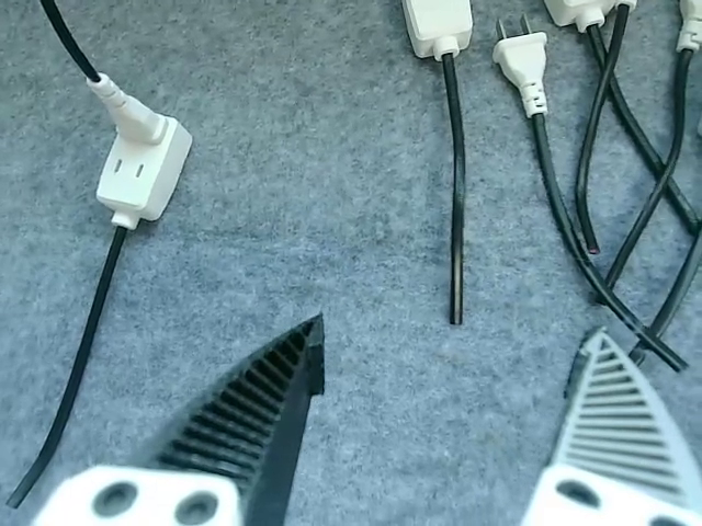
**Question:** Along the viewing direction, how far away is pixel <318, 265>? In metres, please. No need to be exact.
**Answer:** Somewhere near 0.23 m.

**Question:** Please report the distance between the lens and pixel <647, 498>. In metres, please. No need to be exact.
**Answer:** Somewhere near 0.07 m.

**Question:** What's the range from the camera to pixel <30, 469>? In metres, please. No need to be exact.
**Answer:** Approximately 0.22 m.

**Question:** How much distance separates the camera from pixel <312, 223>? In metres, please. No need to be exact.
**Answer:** That's 0.23 m.

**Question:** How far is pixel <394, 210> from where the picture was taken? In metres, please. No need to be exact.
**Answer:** 0.23 m.

